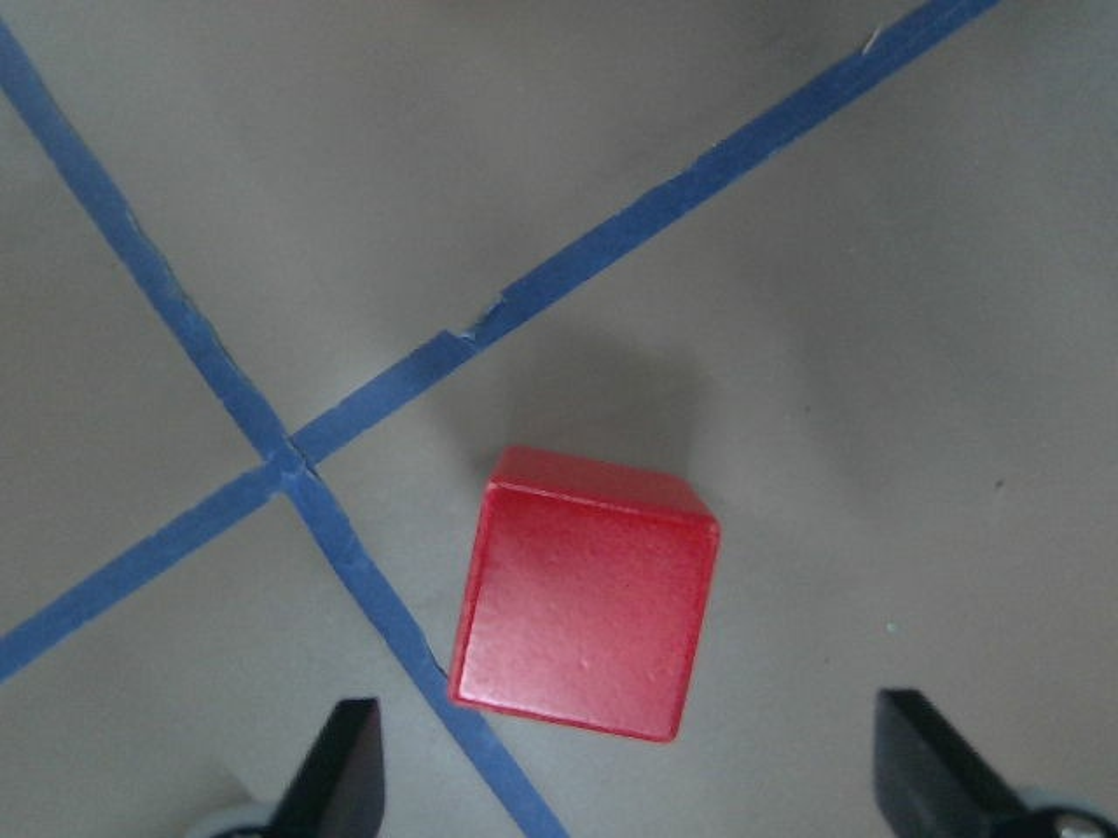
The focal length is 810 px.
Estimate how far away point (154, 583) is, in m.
0.215
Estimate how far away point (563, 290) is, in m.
0.206
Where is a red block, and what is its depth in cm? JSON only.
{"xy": [591, 568], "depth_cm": 16.6}
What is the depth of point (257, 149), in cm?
20.2
